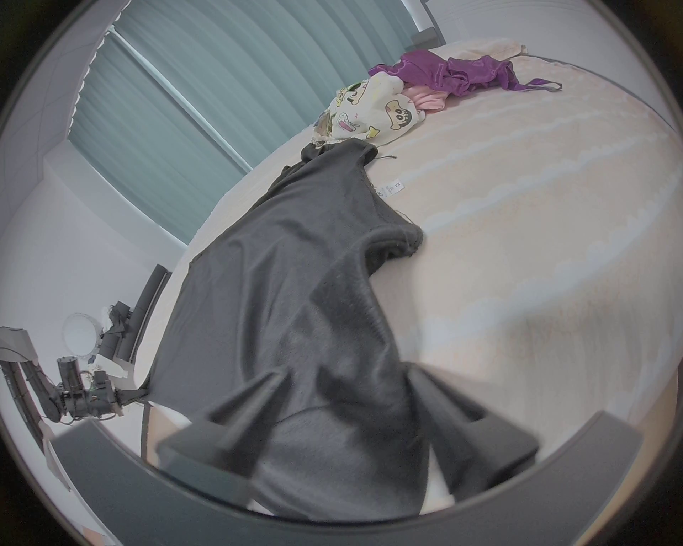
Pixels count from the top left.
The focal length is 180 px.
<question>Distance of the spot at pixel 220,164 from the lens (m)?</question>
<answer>1.394 m</answer>
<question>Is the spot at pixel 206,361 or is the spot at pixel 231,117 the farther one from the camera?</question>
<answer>the spot at pixel 231,117</answer>
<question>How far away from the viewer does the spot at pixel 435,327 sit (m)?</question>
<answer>0.091 m</answer>
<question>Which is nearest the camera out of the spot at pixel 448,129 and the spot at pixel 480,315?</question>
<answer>the spot at pixel 480,315</answer>
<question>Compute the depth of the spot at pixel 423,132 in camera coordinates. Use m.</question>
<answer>0.205 m</answer>
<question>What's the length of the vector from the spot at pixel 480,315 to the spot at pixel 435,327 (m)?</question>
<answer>0.025 m</answer>
